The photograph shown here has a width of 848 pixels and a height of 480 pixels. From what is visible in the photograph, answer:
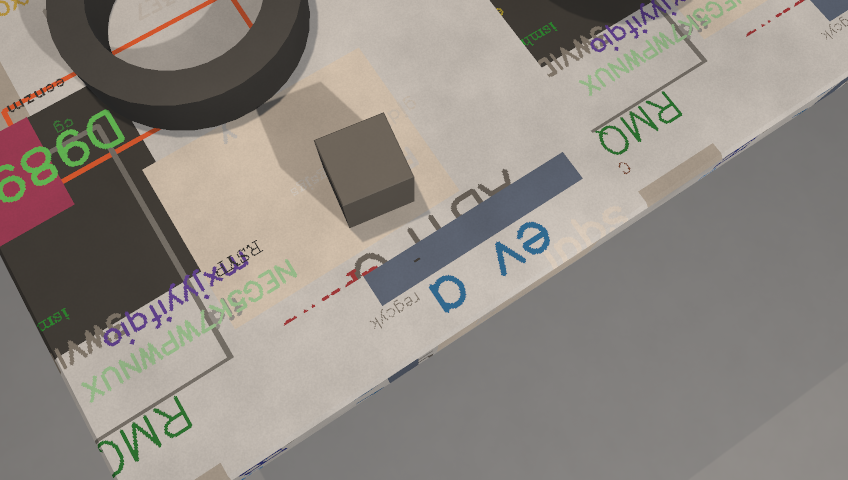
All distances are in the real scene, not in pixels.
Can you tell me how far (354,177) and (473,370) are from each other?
0.916m

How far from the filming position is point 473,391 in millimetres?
1140

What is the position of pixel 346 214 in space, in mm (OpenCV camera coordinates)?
(-31, -10, 278)

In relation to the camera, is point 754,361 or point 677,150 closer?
point 677,150

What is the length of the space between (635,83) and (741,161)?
41.36 inches

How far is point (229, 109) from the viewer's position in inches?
11.79

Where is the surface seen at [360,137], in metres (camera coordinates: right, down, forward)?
(-0.025, -0.040, 0.275)

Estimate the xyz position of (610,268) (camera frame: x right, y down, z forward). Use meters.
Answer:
(0.316, 0.048, 1.198)

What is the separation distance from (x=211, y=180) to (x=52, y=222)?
0.222 feet

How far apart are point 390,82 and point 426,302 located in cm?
10.1

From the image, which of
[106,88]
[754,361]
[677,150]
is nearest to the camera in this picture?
[106,88]

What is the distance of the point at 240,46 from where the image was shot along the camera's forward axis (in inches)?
11.50

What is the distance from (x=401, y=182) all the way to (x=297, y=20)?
3.46 inches

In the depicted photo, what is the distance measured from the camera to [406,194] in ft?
0.941

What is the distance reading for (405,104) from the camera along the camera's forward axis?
31.2 cm

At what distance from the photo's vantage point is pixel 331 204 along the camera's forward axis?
29.9cm

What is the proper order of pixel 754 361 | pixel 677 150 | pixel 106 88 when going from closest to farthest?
pixel 106 88 → pixel 677 150 → pixel 754 361

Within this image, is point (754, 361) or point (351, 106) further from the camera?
point (754, 361)

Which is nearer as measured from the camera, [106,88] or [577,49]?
[106,88]

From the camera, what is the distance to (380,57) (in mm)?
318

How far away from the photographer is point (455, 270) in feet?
0.957

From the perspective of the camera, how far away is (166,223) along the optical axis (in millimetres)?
296

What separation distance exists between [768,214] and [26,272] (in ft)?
3.966
